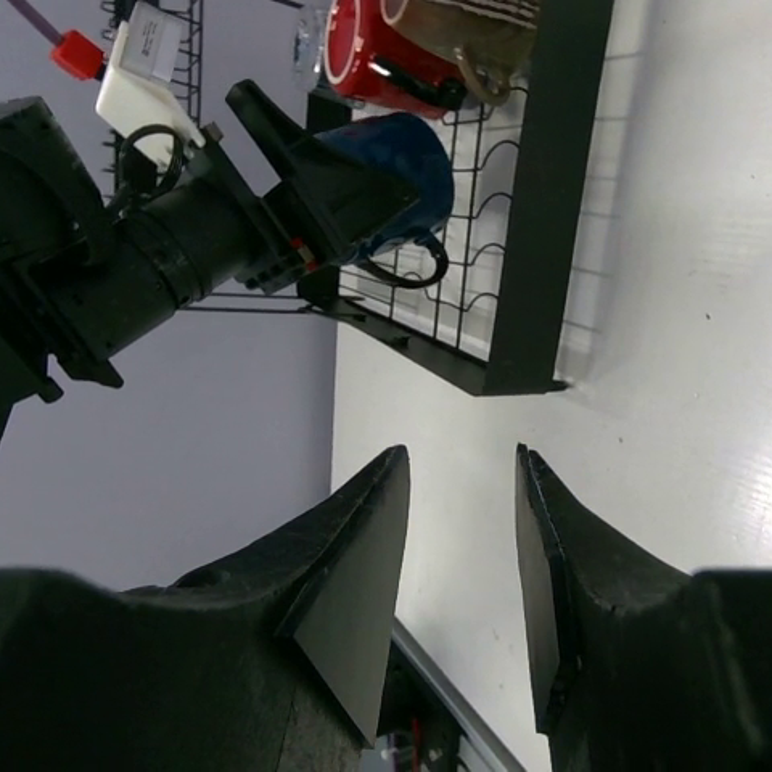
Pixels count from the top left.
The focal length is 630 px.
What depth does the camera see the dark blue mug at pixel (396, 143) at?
0.399 m
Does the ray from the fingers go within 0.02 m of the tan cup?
nope
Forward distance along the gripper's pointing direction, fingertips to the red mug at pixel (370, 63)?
0.368 m
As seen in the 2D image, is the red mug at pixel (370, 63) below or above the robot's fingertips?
above
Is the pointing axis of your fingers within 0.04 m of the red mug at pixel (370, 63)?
nope
